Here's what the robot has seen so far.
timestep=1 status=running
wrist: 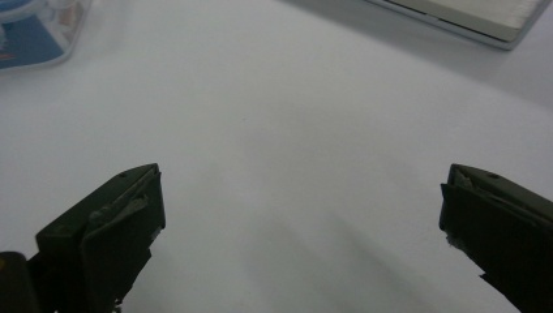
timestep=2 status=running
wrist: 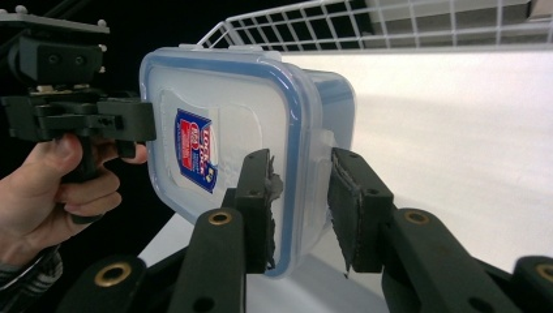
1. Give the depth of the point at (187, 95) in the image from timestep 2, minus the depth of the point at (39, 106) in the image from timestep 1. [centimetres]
-2.6 centimetres.
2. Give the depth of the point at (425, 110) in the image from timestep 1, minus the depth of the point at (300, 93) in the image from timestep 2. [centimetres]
8.2 centimetres.
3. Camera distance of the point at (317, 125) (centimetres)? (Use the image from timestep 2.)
Approx. 9.5 centimetres.
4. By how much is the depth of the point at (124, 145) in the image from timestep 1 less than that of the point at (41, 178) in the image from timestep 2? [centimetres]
3.6 centimetres.
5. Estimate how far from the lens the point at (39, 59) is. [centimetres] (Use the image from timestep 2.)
Approx. 20.1 centimetres.
